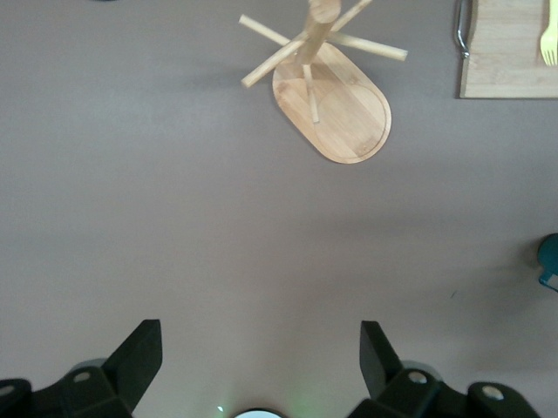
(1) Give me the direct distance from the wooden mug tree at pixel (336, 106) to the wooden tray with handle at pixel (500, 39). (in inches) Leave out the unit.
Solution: 10.8
